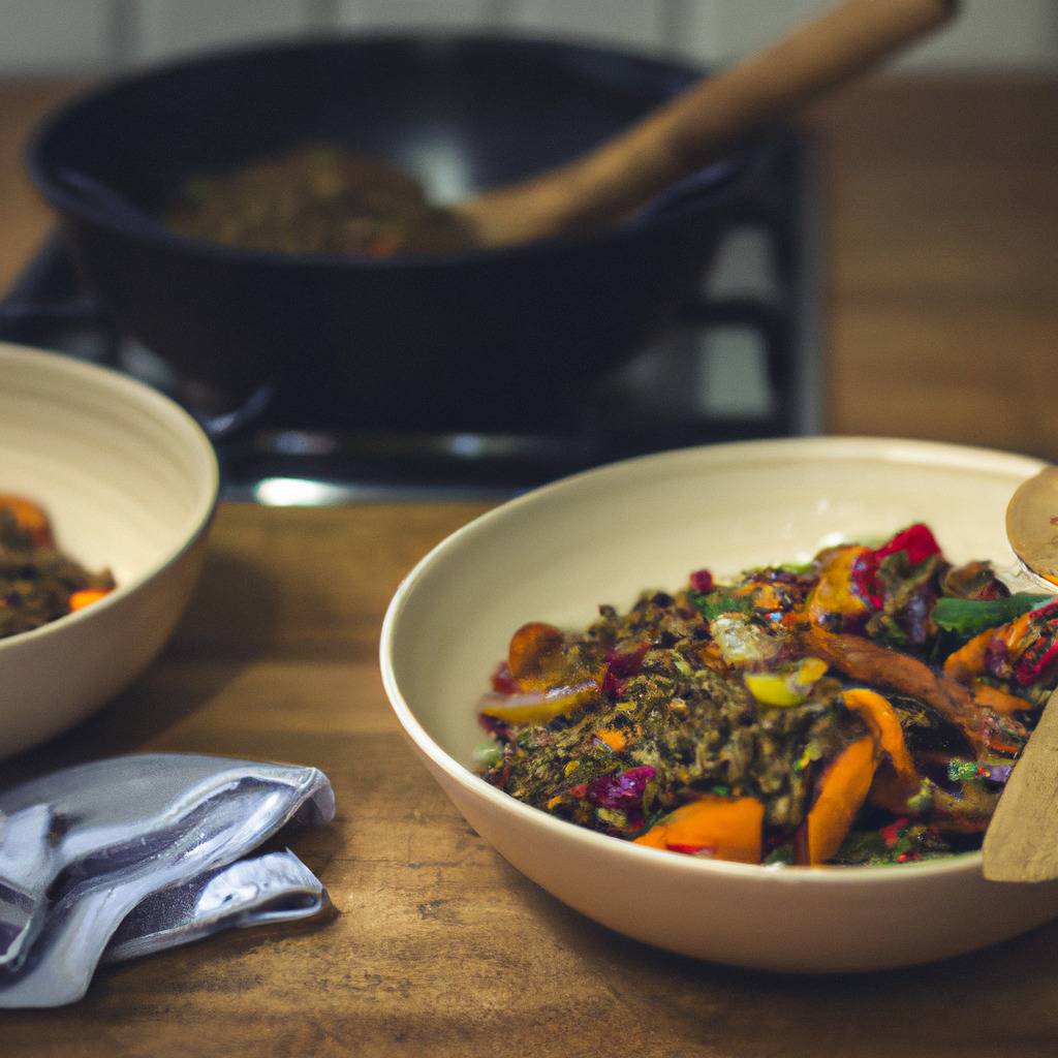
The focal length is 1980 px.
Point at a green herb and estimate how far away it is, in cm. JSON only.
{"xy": [983, 612], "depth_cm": 58.2}
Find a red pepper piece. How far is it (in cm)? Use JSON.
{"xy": [872, 560], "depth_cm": 59.9}
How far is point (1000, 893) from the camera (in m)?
0.496
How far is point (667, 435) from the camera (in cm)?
79.5
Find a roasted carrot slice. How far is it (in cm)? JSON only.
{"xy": [908, 682], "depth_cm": 56.0}
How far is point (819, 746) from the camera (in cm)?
51.8
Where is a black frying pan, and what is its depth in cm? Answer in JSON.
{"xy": [382, 304], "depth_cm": 72.1}
